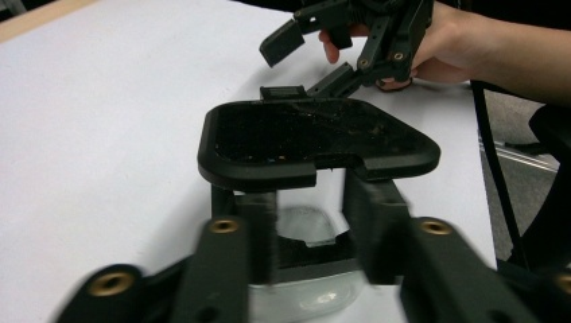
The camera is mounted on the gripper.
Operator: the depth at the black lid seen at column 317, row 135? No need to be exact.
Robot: Approximately 10 centimeters.
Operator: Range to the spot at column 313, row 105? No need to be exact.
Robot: Looks like 13 centimeters.
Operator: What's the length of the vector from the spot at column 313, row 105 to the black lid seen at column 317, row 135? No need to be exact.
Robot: About 4 centimeters.
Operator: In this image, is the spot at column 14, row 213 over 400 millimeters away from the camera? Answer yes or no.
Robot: No.
